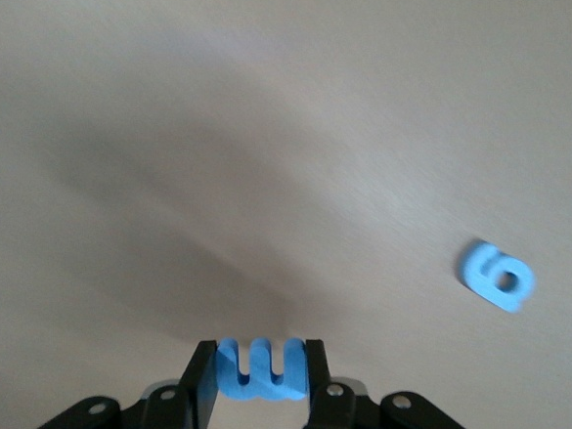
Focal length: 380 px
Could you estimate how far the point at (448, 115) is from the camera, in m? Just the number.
0.166
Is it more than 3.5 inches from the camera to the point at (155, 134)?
yes
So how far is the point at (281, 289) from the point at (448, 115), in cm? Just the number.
10.8
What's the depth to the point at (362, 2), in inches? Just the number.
6.2
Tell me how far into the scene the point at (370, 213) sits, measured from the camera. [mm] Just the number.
172
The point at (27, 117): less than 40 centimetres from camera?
yes
